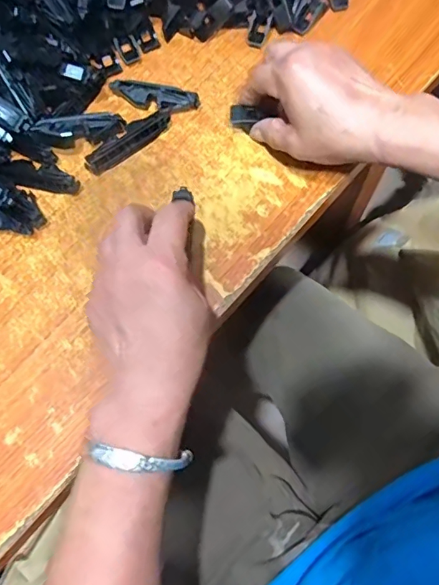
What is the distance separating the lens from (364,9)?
0.426 metres

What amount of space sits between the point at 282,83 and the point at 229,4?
148mm

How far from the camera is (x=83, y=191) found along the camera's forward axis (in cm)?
39.4

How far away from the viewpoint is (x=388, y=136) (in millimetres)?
301

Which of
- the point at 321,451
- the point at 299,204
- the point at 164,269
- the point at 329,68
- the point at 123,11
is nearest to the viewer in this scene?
the point at 164,269

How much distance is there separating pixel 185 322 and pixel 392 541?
0.763ft

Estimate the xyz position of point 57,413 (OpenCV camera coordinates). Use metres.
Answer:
(-0.119, 0.089, 0.339)

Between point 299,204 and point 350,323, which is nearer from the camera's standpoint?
point 299,204

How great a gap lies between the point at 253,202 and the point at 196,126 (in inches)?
3.57

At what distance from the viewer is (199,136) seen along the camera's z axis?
15.82 inches

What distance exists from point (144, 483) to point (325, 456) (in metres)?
0.273

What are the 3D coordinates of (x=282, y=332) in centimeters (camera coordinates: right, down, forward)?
(7.1, 4.5, 52.1)

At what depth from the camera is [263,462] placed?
47.5cm

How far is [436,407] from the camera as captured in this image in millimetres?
447

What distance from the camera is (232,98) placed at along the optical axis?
1.352 feet

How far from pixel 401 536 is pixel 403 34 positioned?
42.2 cm

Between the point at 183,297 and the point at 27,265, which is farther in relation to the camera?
the point at 27,265

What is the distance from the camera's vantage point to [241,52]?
0.425 metres

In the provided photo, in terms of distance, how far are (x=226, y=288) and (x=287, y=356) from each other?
0.613ft

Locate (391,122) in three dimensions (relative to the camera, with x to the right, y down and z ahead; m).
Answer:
(0.112, -0.111, 0.300)

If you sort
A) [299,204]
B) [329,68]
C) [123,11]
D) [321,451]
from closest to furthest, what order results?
[329,68] → [299,204] → [123,11] → [321,451]

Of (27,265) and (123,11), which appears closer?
(27,265)

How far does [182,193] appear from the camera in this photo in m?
0.378
